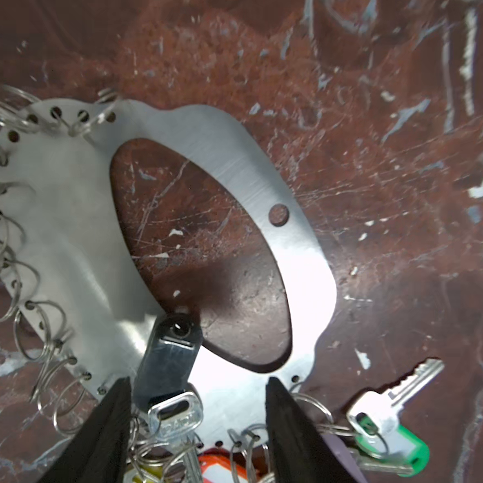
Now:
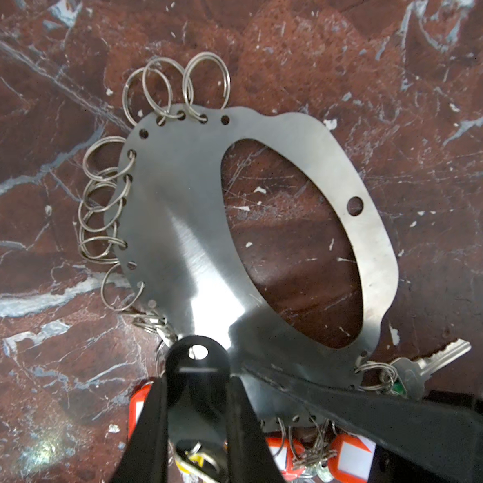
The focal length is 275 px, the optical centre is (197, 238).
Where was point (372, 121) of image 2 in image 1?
[290, 131]
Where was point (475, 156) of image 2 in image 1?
[422, 147]
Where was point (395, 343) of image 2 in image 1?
[366, 367]
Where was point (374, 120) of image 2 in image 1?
[293, 129]
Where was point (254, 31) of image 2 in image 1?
[128, 55]
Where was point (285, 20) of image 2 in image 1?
[162, 34]
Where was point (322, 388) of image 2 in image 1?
moved
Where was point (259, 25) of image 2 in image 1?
[131, 47]
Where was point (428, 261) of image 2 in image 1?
[388, 273]
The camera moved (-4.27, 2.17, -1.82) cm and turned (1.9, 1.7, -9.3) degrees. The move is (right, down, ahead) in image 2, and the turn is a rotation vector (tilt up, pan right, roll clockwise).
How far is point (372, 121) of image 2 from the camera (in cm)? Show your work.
Match in image 1: (290, 131)
Lens distortion: small, but non-square pixels can throw off triangulation
Estimated depth ≈ 12.9 cm
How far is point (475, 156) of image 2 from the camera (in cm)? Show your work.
Match in image 1: (422, 147)
Lens distortion: small, but non-square pixels can throw off triangulation
Estimated depth ≈ 13.5 cm
